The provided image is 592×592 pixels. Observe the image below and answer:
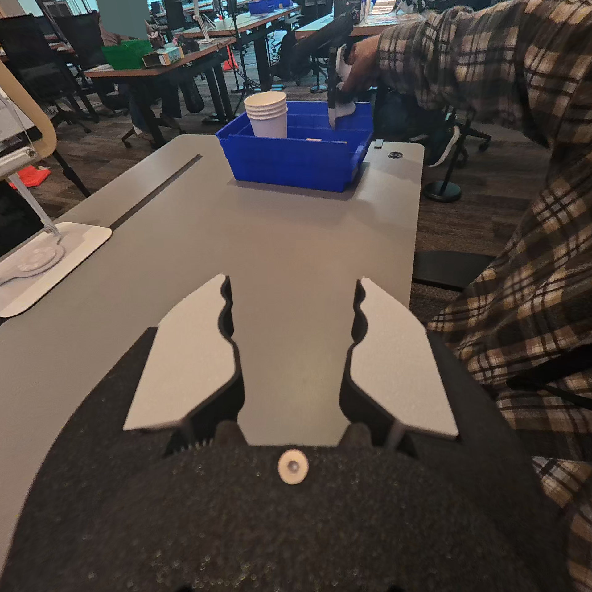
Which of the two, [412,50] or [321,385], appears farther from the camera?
[412,50]

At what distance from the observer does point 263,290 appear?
1.238ft

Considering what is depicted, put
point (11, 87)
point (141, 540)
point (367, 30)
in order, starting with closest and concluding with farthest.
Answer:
point (141, 540) < point (11, 87) < point (367, 30)

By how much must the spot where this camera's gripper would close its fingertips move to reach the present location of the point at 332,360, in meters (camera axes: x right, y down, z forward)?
(0.045, 0.088, 0.156)

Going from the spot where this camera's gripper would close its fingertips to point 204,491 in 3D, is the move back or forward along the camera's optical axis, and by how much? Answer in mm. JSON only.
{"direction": "back", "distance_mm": 98}

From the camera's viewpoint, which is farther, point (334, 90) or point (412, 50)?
point (334, 90)

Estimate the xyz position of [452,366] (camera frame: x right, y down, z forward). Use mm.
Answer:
(48, 22, 76)

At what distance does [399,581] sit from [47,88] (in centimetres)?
481.5

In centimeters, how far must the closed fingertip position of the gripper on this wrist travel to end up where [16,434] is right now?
38.0

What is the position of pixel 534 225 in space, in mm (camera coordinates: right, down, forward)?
(286, -84, 298)

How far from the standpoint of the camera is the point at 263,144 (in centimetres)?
49.9

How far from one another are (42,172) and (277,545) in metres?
3.777

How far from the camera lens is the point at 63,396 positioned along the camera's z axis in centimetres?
30.3

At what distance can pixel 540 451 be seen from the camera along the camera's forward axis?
8.48 inches

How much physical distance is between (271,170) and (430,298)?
3.366 feet

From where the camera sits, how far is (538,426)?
0.727 feet

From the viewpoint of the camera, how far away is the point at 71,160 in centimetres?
276.9

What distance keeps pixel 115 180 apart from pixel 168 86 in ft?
6.281

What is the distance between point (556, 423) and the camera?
0.212 meters

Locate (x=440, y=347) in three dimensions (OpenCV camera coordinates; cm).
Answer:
(4.8, 1.7, 8.3)

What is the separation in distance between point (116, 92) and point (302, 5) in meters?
2.499

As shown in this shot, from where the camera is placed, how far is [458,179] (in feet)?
6.043

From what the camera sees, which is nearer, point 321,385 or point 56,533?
point 56,533

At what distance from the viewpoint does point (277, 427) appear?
0.854 ft

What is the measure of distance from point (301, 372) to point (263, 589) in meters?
0.263

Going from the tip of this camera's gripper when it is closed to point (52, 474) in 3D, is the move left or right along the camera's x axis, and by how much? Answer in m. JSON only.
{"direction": "left", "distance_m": 0.049}

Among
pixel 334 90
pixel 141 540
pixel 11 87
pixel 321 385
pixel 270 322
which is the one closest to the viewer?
pixel 141 540
